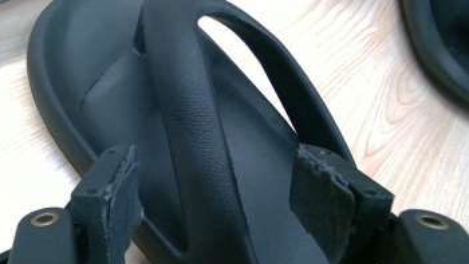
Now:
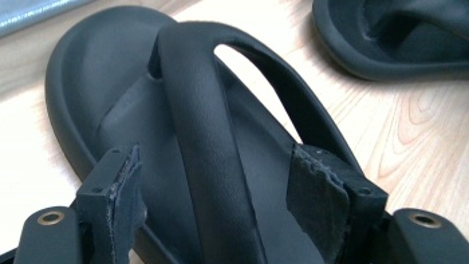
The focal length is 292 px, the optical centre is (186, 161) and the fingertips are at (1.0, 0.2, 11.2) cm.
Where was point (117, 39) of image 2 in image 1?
[101, 12]
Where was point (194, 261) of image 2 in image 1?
[177, 234]
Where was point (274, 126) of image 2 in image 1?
[261, 102]
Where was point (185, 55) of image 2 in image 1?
[170, 30]
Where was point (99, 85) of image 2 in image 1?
[83, 58]
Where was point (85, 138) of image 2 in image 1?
[68, 112]
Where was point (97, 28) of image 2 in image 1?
[80, 1]
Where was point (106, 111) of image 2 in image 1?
[90, 86]
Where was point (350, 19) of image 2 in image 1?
out of view
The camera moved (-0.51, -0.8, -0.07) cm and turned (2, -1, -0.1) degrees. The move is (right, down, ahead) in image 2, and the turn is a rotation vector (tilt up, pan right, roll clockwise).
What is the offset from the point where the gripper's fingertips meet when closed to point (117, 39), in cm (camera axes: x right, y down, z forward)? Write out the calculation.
Same point in image 1: (101, 12)
Lens distortion: small
Without the rotation = (101, 12) rotated by (-2, 1, 0.1) degrees = (108, 25)
Shift in y = 25 - 39 = -14 px
Pixels from centre = 25 - 161 = -136 px
Depth = (focal length · move down - pixels from centre · move ahead) / shift = (292 · (-0.8) - (-136) · (-0.07)) / (-14) = (-233.6 - 9.52) / (-14) = -243.12 / (-14) = 17.4 cm
Right of the camera = (x - centre x) · depth / focal length = (117 - 186) · 17.4 / 292 = -4.1 cm
Down from the camera = (y - centre y) · depth / focal length = (39 - 161) · 17.4 / 292 = -7.3 cm
From the fingertips = (right, down, depth) - fingertips = (-4.1, -7.3, 17.4) - (1.0, 0.2, 11.2) = (-5.1, -7.5, 6.2) cm
Between the fingers? no
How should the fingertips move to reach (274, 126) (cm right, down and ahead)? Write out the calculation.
Same point in image 1: (261, 102)
Lens distortion: small
Without the rotation = (261, 102) rotated by (-2, 1, 0.1) degrees = (266, 112)
Shift in y = 112 - 126 = -14 px
Pixels from centre = 112 - 161 = -49 px
Depth = (focal length · move down - pixels from centre · move ahead) / shift = (292 · (-0.8) - (-49) · (-0.07)) / (-14) = (-233.6 - 3.43) / (-14) = -237.03 / (-14) = 16.9 cm
Right of the camera = (x - centre x) · depth / focal length = (274 - 186) · 16.9 / 292 = 5.1 cm
Down from the camera = (y - centre y) · depth / focal length = (126 - 161) · 16.9 / 292 = -2.0 cm
From the fingertips = (right, down, depth) - fingertips = (5.1, -2.0, 16.9) - (1.0, 0.2, 11.2) = (4.1, -2.2, 5.7) cm
Between the fingers? no
